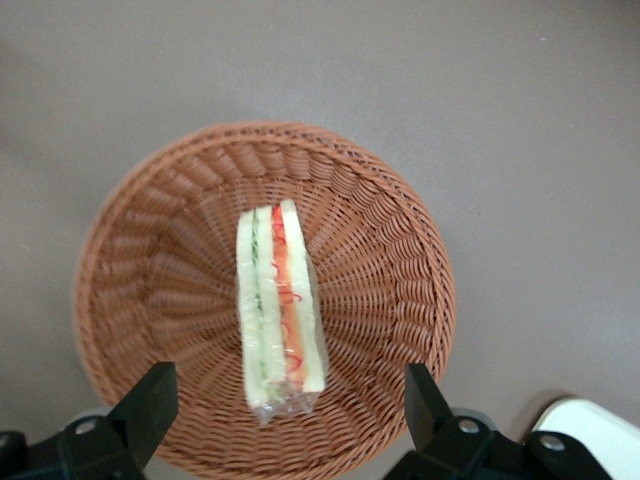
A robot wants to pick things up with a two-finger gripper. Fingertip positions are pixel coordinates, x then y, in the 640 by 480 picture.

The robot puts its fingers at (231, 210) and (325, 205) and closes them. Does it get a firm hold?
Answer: No

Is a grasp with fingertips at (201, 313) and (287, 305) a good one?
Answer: No

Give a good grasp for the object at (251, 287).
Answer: [[230, 311], [328, 298]]

